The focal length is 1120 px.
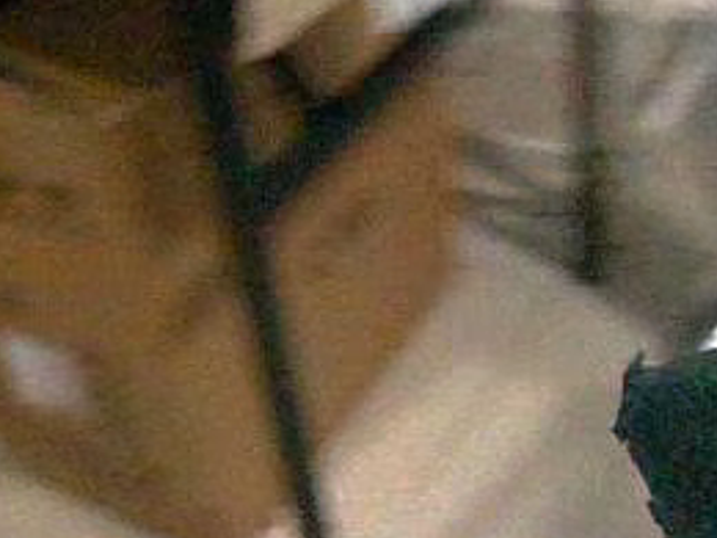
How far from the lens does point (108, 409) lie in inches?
38.19

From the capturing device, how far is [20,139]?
2.698ft

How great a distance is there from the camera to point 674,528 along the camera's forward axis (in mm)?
96

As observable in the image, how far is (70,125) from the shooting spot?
78.7 centimetres

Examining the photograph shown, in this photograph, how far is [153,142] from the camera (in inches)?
31.26

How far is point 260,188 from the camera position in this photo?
68.9 cm

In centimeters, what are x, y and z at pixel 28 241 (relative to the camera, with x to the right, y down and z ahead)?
(-27.1, -2.3, 88.4)

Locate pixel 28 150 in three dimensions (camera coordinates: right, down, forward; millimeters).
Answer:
(-252, -91, 822)

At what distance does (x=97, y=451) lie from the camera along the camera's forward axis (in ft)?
3.387

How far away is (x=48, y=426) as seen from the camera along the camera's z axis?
1.060 metres

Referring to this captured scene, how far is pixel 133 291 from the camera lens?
84.5 centimetres

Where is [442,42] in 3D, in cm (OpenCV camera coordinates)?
(6.1, -17.2, 87.1)
